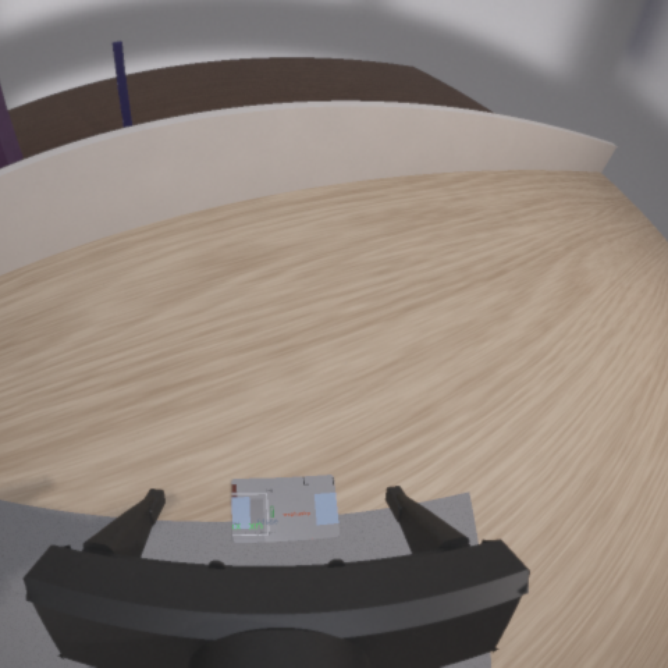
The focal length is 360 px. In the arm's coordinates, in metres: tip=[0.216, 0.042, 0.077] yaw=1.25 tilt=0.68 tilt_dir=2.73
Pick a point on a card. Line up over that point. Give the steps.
Card: at (284, 508)
Going straight down, the gripper lands at: (262, 520)
Offset right in the image ≈ 0.018 m
Offset up in the image ≈ 0.009 m
Image right, in the arm's axes = (cos(yaw), sin(yaw)) = (cos(1.25), sin(1.25)) = (0.315, 0.949)
Image up, in the arm's axes = (-sin(yaw), cos(yaw)) = (-0.949, 0.315)
Move = offset right * image right + offset up * image up = 0.018 * (0.315, 0.949) + 0.009 * (-0.949, 0.315) = (-0.003, 0.020) m
New position = tip + move = (0.216, 0.042) + (-0.003, 0.020) = (0.213, 0.062) m
Distance to move = sqrt((-0.003)^2 + 0.020^2) = 0.02022 m
Lined up already (within 0.02 m)? 0.02022 >= 0.02, so no
